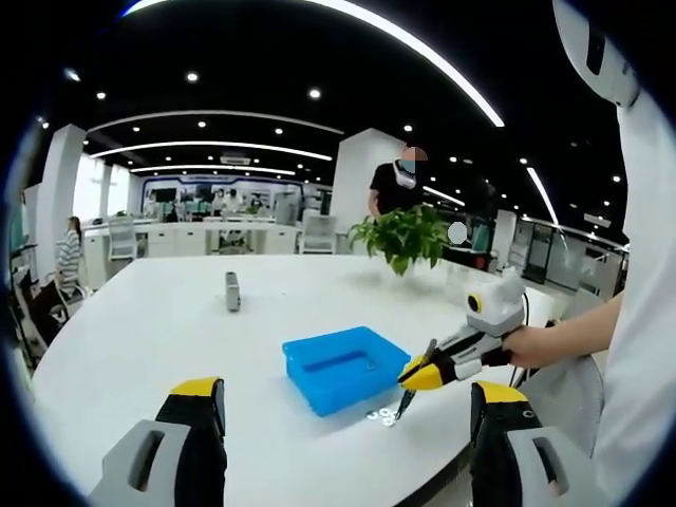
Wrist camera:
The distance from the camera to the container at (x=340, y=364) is 14.2 in.
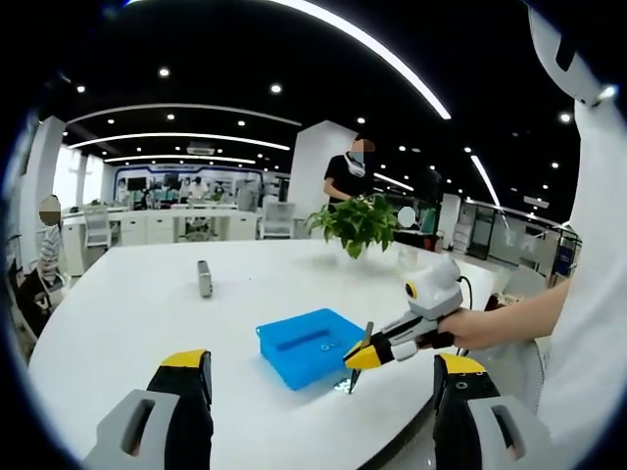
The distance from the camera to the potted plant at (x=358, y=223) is 30.1 in.
